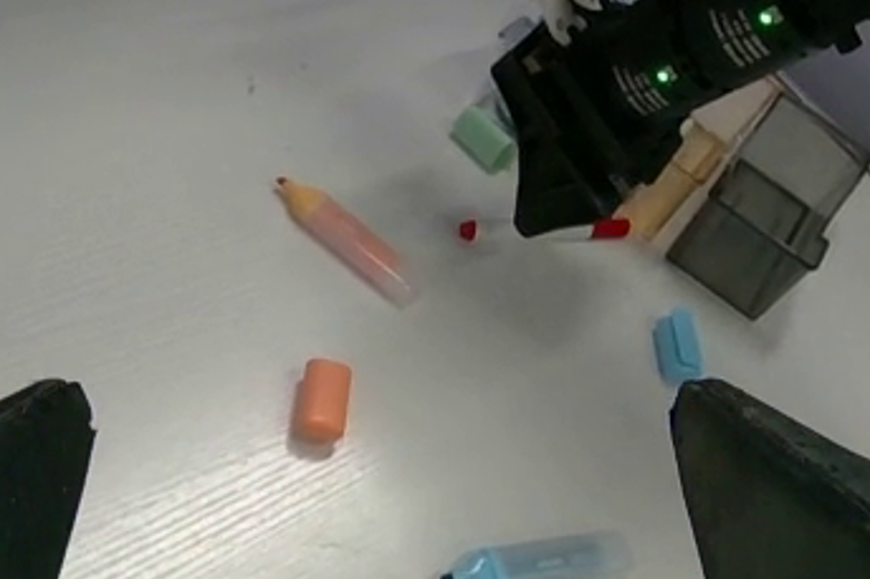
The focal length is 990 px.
### To grab the orange cap at (x=324, y=398), do I steer left or right?
1: left
2: right
1: left

### From the wrist camera view, is the blue highlighter at (x=537, y=565) on the gripper's left side?
1: Yes
2: No
2: No

### Quick one: depth of the blue highlighter at (x=537, y=565)?
1: 22.0cm
2: 47.4cm
2: 47.4cm

### How far does the TCP still need to travel forward to reach the level of the orange cap at (x=324, y=398)?
1: 8.6cm
2: 17.9cm
3: 12.4cm
2: 17.9cm

